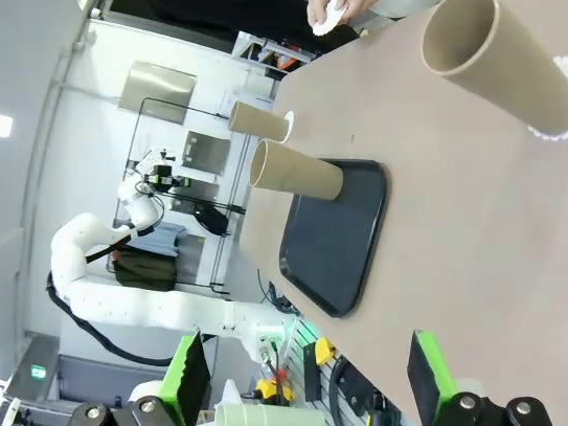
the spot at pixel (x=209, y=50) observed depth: 13.8 ft
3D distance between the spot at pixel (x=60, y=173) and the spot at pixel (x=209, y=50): 7.3 ft
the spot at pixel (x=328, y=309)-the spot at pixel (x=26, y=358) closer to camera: The spot at pixel (x=328, y=309)
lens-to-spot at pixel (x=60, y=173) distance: 12.5 ft
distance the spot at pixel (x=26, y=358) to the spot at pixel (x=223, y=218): 10.3 ft
